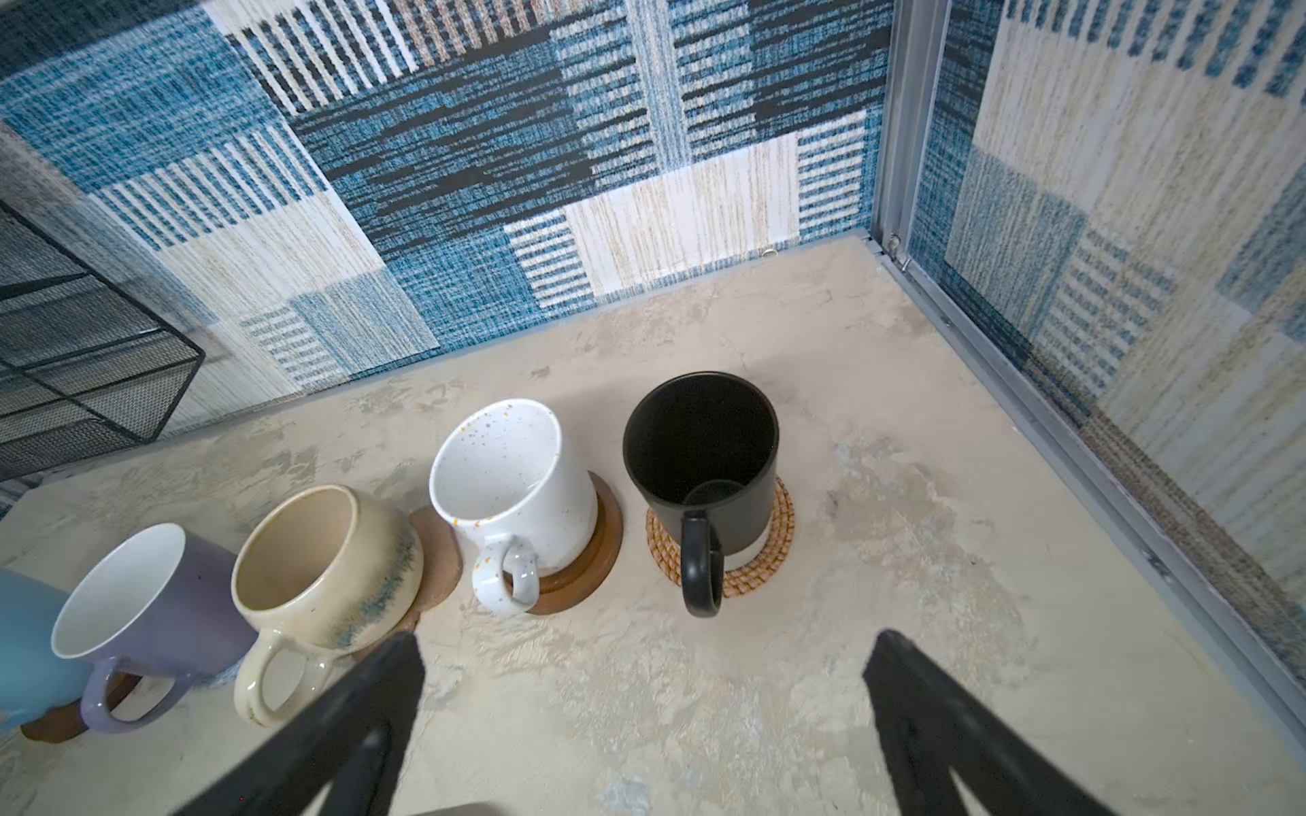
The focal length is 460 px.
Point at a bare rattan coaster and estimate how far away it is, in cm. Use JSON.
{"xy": [750, 576], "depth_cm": 30.6}
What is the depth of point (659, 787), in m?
0.253
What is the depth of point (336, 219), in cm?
48.0
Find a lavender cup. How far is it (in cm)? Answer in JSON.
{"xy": [147, 619], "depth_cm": 30.2}
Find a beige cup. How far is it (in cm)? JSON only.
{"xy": [342, 576], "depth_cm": 28.4}
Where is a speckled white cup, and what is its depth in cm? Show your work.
Position in the image: (541, 511)
Opposite edges: (474, 414), (551, 573)
Size in pixels = √((551 − 474)² + (573 − 414)²) = 177 px
Actual size ≈ 11.5 cm
Distance from the camera = focal length × actual size ÷ size in pixels = 460 × 11.5 ÷ 177 = 29.9 cm
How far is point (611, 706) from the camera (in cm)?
28.3
